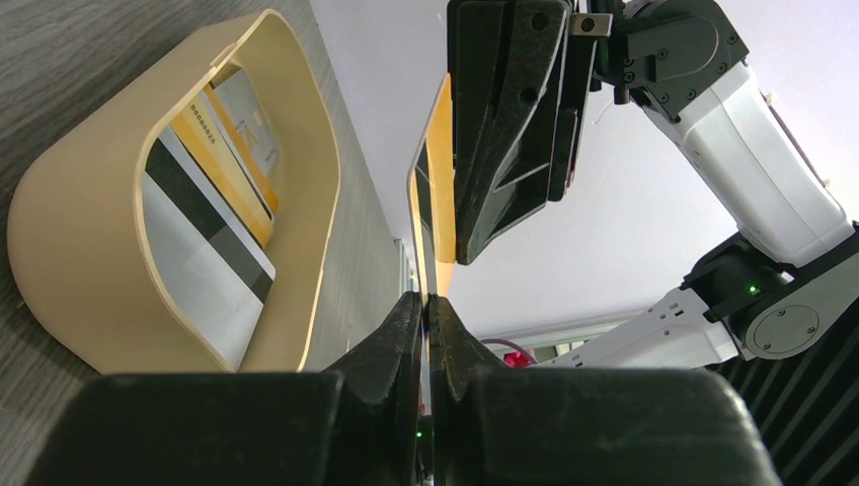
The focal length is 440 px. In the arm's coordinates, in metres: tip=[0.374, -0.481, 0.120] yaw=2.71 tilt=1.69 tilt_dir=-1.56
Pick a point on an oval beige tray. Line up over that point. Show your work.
Oval beige tray: pixel (90, 286)
Going straight down, the gripper lands at: (219, 346)
Offset right in the picture ≈ -0.046 m
Offset up in the picture ≈ -0.038 m (measured in the arm's xy plane; from this camera angle, the point appears above the landing spot)
Picture right, in the arm's axes = (cos(yaw), sin(yaw)) = (cos(2.71), sin(2.71)) = (-0.908, 0.418)
Picture up, in the arm's axes = (-sin(yaw), cos(yaw)) = (-0.418, -0.908)
Move = offset right · picture right + offset up · picture up = -0.046 · (-0.908, 0.418) + (-0.038) · (-0.418, -0.908) = (0.058, 0.015) m
Target = tip + move = (0.374, -0.481) + (0.058, 0.015) = (0.432, -0.466) m
Distance to move = √(0.058² + 0.015²) = 0.060 m
Lined up before the move (within 0.02 m)? 0.060 ≥ 0.02, so no
